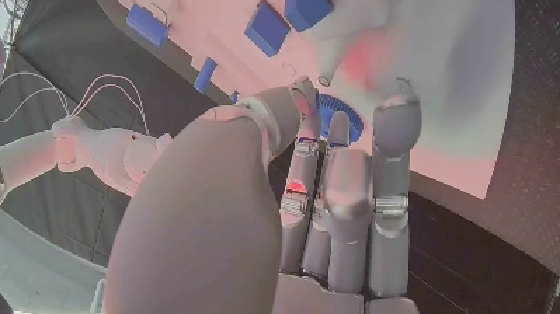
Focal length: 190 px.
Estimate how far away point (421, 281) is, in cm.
41.6
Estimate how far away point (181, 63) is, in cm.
45.6
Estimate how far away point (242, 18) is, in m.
0.135
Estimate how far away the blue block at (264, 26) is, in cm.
10.0
